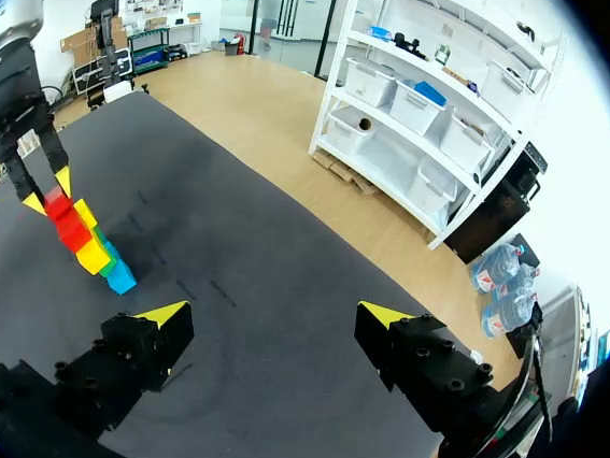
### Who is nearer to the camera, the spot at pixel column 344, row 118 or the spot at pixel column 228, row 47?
spot at pixel column 344, row 118

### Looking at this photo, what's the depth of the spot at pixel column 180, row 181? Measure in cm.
34.0

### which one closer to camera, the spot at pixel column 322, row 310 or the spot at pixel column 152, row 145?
spot at pixel column 322, row 310

